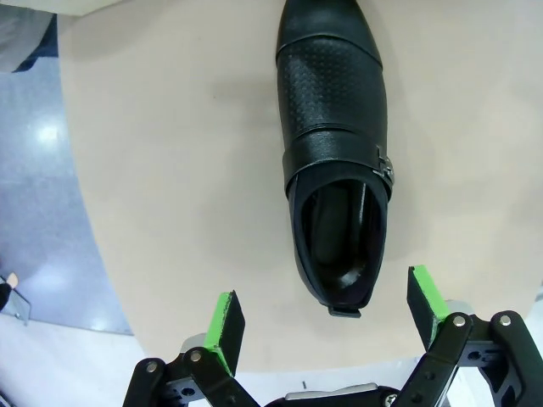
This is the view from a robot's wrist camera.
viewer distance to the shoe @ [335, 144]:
185 millimetres
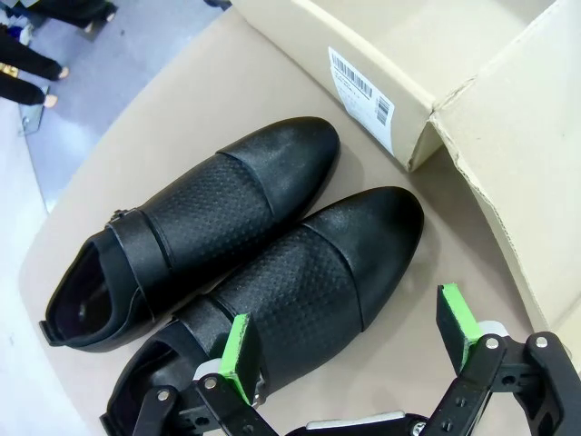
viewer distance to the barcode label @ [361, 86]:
167 millimetres
